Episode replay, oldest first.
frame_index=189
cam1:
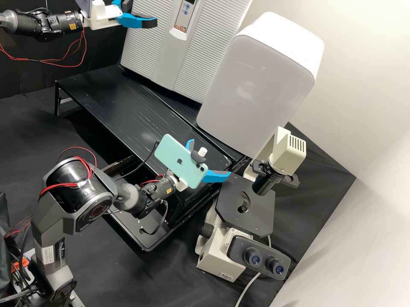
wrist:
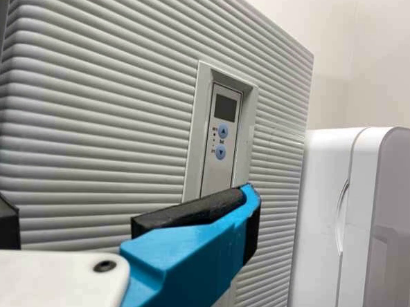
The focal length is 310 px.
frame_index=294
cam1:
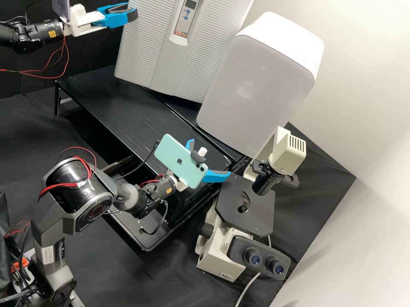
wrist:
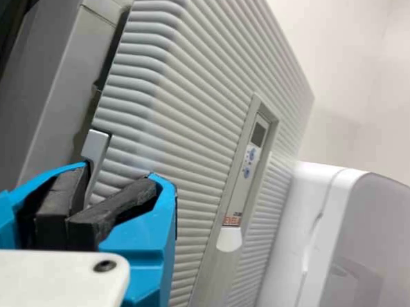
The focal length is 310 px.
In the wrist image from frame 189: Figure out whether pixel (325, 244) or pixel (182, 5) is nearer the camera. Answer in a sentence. Checking pixel (182, 5) against pixel (325, 244), the one with less depth is pixel (182, 5).
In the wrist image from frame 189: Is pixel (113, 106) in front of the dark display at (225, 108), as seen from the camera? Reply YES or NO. YES
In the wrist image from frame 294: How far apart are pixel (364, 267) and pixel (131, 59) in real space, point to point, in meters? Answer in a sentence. A string stretched from pixel (364, 267) to pixel (131, 59) would measure 0.355 m.
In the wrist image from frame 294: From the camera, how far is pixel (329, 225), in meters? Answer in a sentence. The scene depth at pixel (329, 225) is 0.356 m.
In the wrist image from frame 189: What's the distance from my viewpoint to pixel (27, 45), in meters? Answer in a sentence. From the lens, pixel (27, 45) is about 0.162 m away.
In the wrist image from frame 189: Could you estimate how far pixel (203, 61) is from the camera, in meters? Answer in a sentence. The estimated depth of pixel (203, 61) from the camera is 0.237 m.
